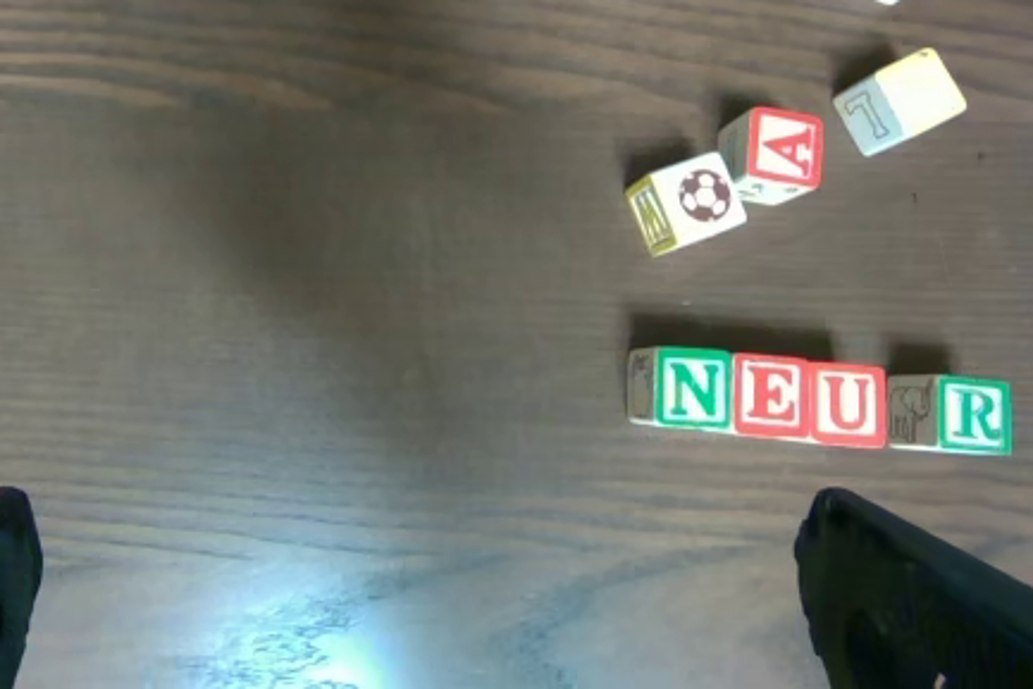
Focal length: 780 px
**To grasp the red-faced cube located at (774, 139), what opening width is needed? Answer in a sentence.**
The estimated width of the red-faced cube located at (774, 139) is 0.037 metres.

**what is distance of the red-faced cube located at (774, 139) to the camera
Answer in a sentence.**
Seen from the camera, the red-faced cube located at (774, 139) lies at a depth of 0.306 metres.

